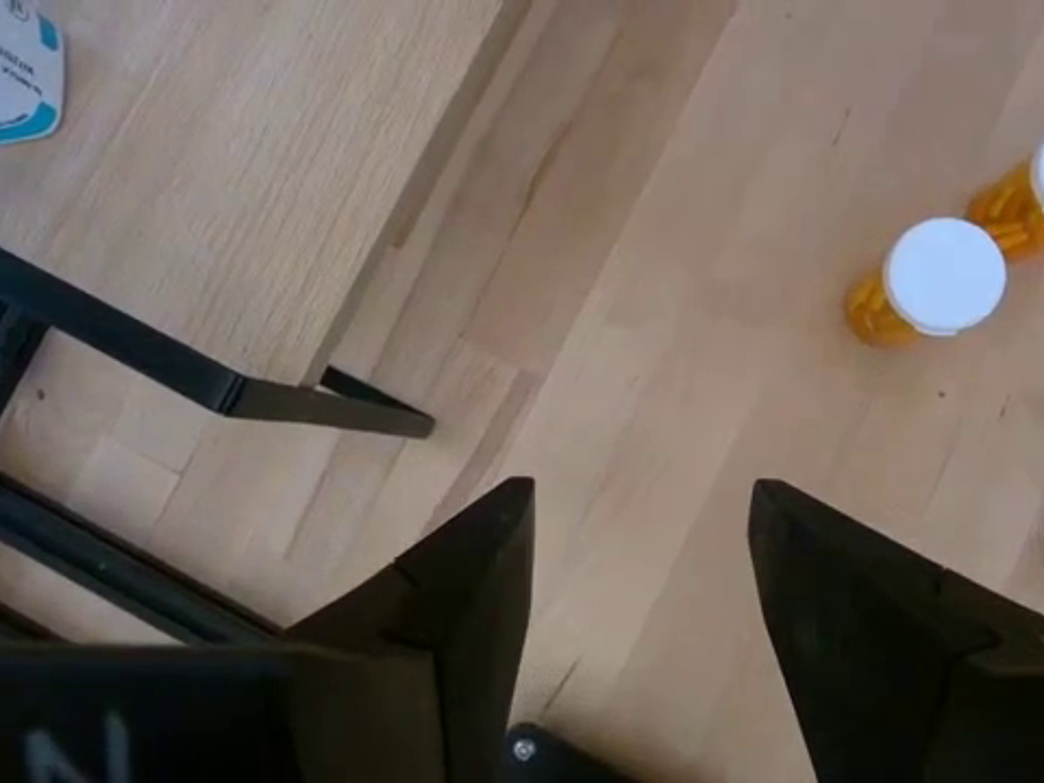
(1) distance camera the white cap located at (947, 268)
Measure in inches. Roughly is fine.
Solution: 10 in
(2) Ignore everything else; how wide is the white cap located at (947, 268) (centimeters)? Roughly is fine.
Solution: 4 cm
